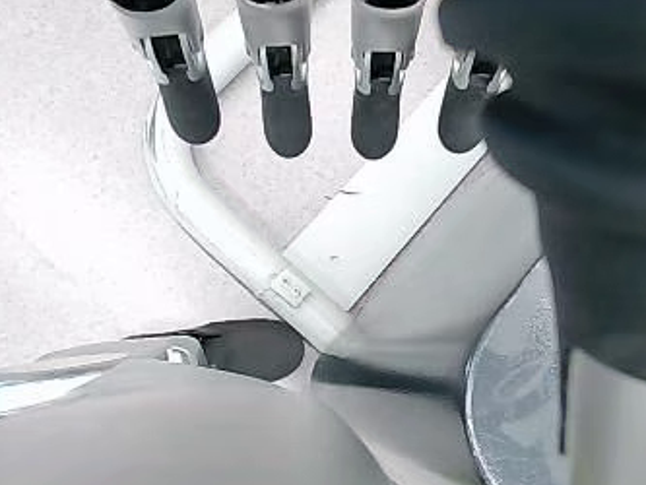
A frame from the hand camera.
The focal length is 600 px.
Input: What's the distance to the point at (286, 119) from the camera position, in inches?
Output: Close to 7.9 in.
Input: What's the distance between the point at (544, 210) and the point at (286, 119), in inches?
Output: Approximately 5.5 in.
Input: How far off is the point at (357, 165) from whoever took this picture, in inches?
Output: Roughly 28.1 in from the viewpoint.
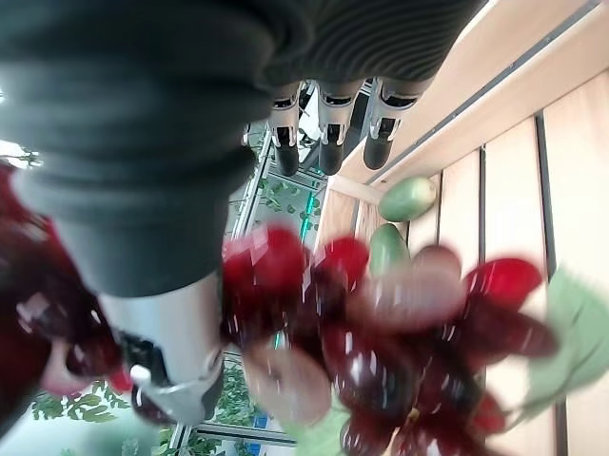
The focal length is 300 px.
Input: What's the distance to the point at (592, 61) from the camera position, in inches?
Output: Close to 10.5 in.
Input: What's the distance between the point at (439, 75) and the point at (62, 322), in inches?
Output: Approximately 15.6 in.
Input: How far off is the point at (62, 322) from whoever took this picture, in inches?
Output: Roughly 4.0 in from the viewpoint.
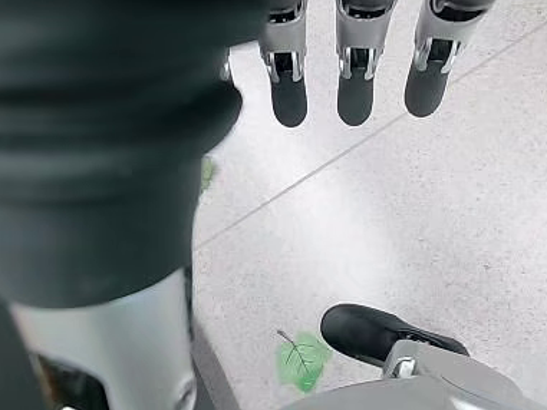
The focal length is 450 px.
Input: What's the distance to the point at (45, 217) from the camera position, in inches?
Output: Close to 2.3 in.
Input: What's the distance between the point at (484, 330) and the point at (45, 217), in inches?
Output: Approximately 23.6 in.
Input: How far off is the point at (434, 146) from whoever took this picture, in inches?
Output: Roughly 24.8 in from the viewpoint.
